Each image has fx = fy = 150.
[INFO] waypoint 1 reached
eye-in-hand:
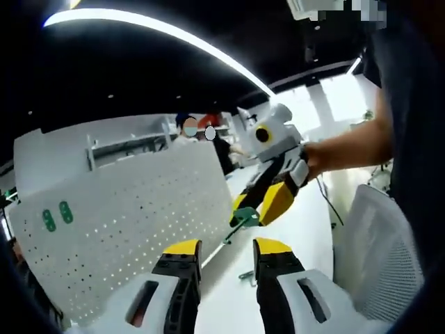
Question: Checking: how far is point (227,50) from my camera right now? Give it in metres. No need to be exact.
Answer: 2.1 m

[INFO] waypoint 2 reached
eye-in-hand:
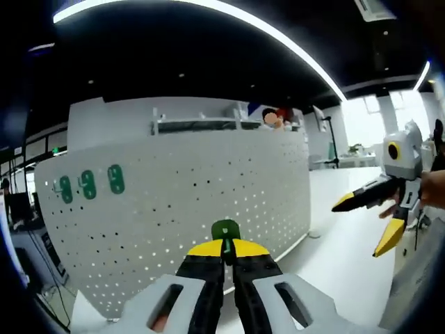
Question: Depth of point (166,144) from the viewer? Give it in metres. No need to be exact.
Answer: 0.2 m

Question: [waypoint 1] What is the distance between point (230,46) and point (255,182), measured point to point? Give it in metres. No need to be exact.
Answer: 3.0 m

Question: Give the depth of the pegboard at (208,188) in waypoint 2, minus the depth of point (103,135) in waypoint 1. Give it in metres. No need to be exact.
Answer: -1.8 m

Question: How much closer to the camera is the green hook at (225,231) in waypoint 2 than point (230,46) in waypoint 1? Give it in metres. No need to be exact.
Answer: 1.9 m

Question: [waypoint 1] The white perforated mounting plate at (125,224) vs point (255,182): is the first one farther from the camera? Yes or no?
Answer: yes

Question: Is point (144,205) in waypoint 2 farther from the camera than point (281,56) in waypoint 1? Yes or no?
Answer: no

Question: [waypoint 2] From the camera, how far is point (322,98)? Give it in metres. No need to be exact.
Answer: 3.9 m

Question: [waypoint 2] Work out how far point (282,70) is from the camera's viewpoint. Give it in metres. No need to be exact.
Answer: 2.5 m

